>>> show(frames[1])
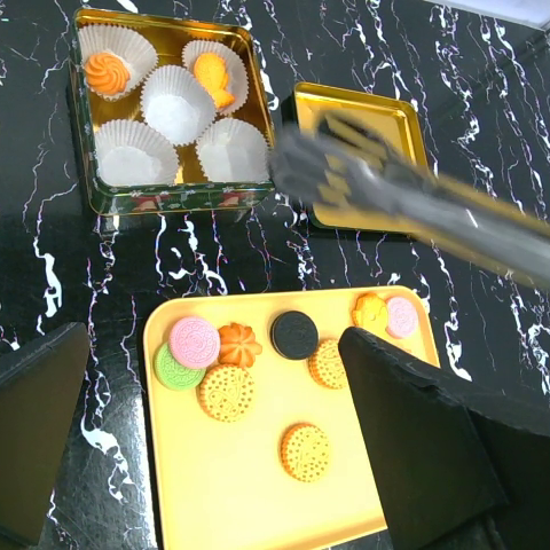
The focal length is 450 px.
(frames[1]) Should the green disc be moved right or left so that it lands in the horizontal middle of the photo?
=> right
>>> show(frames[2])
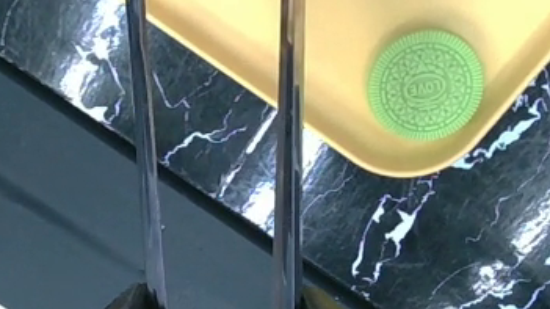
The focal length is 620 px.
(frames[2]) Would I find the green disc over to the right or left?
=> right
